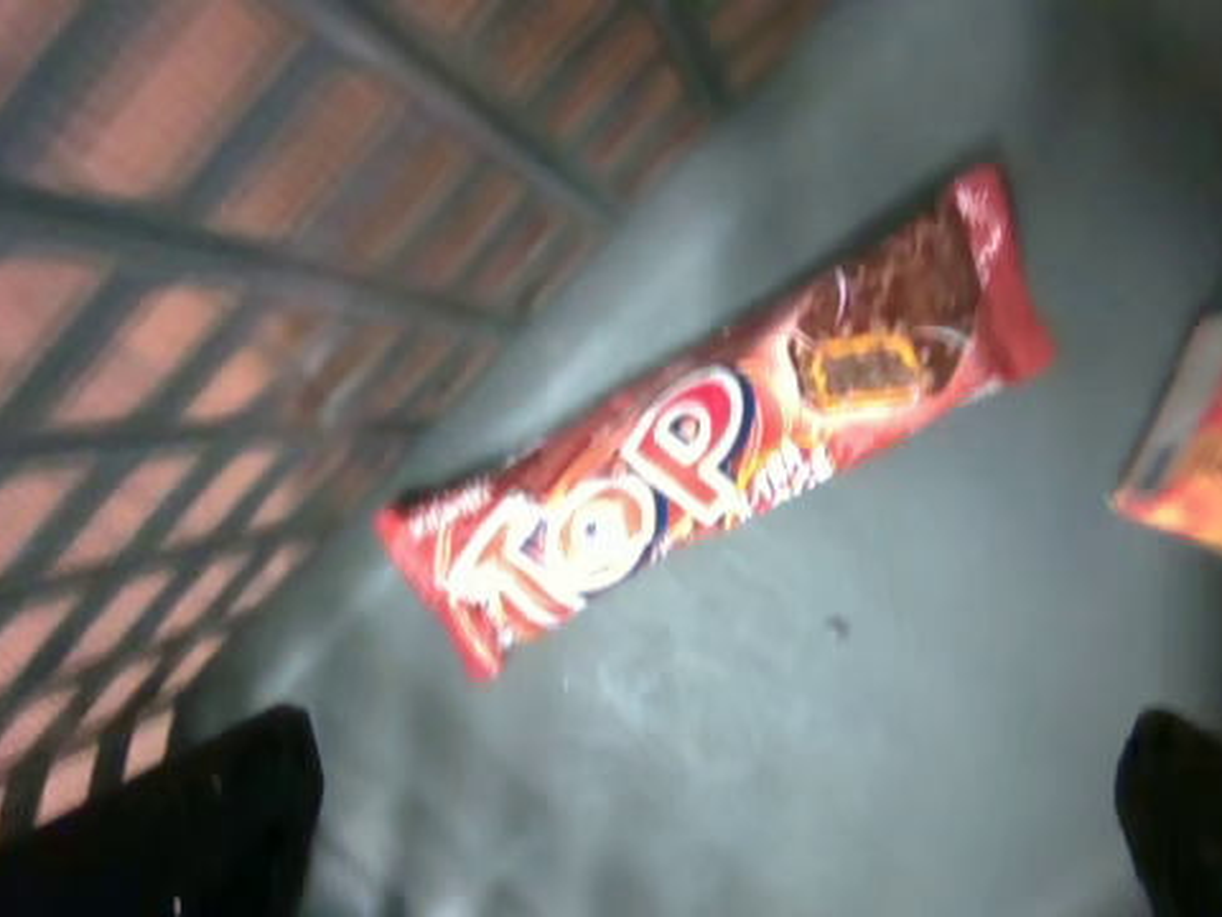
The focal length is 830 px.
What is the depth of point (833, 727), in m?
0.226
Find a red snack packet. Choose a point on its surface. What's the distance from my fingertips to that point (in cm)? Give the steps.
Where the fingertips would meet: pixel (708, 752), depth ≈ 9.5 cm
Red snack packet: pixel (910, 332), depth ≈ 20.1 cm
Ahead = object depth - fingertip depth = 20.1 - 9.5 = 10.6 cm
Right of the fingertips ≈ 4.8 cm
Down from the fingertips ≈ -6.5 cm
Total distance = sqrt(ahead^2 + right^2 + down^2) = sqrt(10.6^2 + 4.8^2 + (-6.5)^2) = 13.3 cm
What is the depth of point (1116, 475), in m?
0.210
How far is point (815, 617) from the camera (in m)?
0.223
